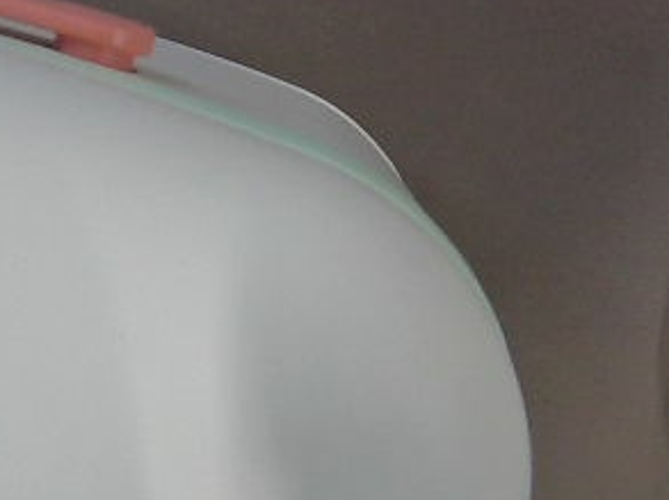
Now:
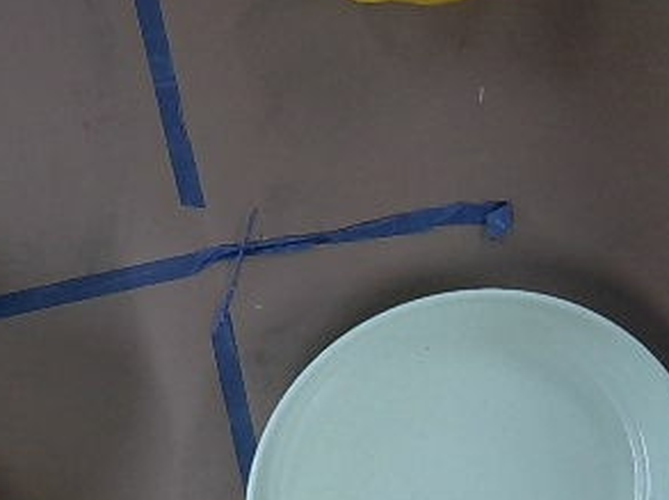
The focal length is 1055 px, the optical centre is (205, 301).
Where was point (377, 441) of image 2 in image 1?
out of view
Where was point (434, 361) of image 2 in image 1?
out of view
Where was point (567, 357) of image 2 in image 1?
out of view
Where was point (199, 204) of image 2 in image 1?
out of view
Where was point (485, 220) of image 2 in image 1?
out of view
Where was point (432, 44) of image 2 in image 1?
out of view
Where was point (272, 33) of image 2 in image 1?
out of view
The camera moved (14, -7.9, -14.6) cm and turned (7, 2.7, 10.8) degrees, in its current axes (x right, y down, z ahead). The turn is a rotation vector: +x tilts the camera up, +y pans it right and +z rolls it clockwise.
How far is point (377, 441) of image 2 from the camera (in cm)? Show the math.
In image 1: out of view, so can't triangulate
Depth ≈ 46.4 cm
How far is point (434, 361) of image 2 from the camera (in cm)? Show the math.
In image 1: out of view, so can't triangulate
Depth ≈ 45.5 cm
